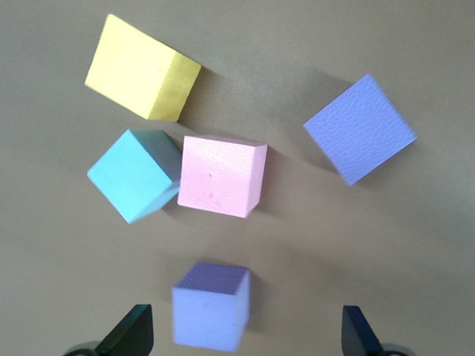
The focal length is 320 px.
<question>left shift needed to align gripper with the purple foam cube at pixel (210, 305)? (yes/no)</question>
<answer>yes</answer>
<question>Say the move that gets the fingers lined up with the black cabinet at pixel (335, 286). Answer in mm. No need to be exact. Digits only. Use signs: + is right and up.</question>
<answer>no black cabinet visible</answer>
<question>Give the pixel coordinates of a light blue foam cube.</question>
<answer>(131, 175)</answer>
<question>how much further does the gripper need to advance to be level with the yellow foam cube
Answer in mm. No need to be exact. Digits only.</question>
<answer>107</answer>
